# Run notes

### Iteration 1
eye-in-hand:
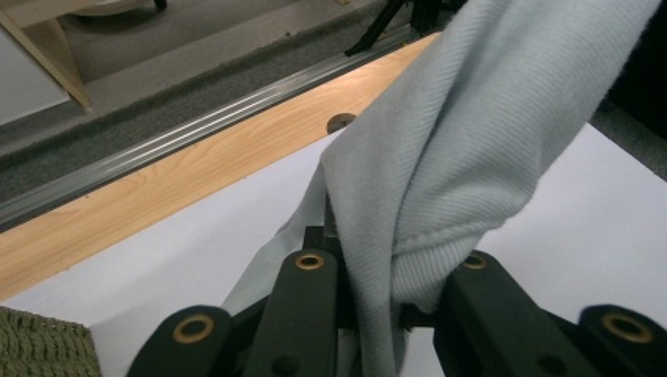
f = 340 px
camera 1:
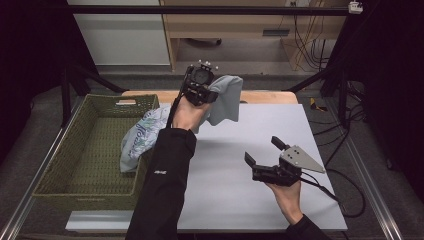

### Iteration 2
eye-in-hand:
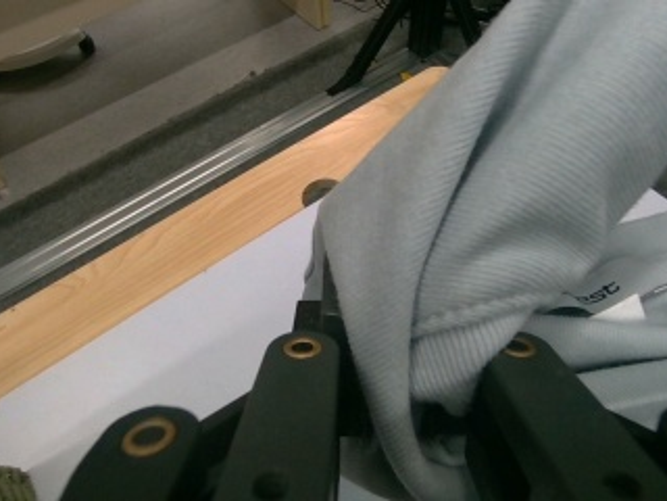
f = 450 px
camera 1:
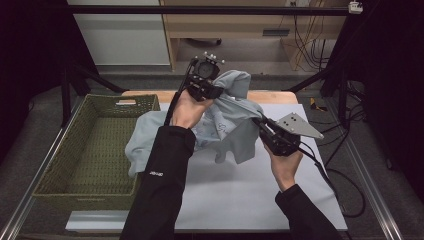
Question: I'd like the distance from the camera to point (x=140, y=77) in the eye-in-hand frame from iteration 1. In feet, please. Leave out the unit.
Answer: 4.4

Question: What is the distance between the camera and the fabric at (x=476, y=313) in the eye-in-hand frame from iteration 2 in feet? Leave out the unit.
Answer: 0.2

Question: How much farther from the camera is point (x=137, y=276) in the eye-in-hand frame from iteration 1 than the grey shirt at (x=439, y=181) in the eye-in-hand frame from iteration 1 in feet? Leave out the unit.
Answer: 0.9

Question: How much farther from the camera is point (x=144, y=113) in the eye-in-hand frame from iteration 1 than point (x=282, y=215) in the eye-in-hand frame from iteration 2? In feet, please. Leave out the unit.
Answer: 2.6

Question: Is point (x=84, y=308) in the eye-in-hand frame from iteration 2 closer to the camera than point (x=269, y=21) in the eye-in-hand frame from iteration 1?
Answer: yes

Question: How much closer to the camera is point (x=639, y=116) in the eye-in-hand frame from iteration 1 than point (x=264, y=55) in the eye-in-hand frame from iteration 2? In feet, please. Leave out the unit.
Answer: 1.4

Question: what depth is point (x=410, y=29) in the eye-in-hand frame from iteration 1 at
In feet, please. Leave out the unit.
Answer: 4.8

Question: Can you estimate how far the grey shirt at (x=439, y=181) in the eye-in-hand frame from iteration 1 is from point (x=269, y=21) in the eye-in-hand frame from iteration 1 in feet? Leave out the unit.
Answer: 5.4

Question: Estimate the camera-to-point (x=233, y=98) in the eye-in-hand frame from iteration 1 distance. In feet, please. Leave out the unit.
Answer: 4.2

